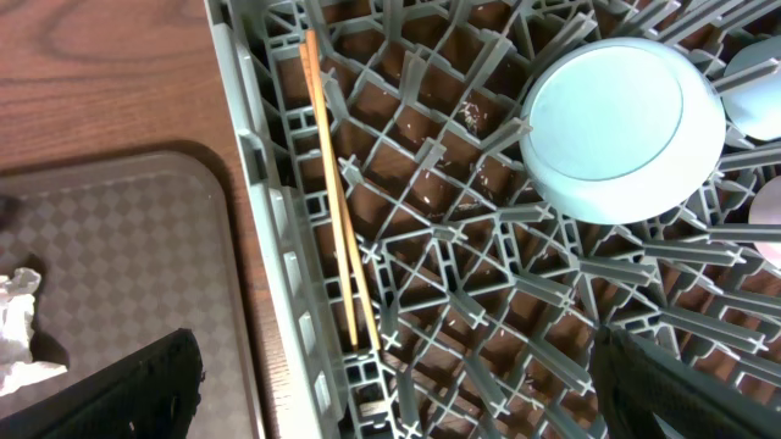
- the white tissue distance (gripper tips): 14.0 in.
